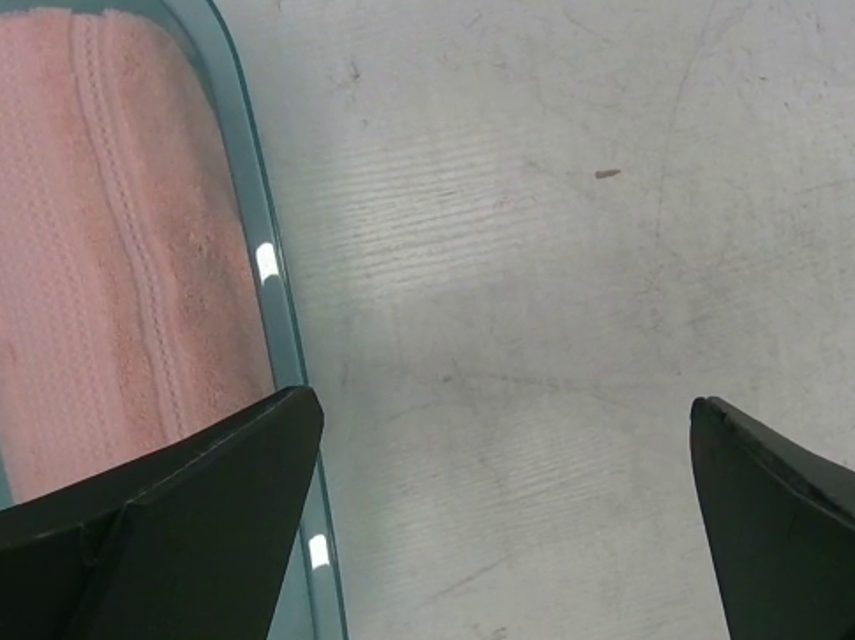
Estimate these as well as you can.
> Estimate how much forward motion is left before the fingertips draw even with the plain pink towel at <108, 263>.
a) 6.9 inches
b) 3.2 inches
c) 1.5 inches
b) 3.2 inches
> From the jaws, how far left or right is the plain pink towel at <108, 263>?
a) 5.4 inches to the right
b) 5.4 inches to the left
b) 5.4 inches to the left
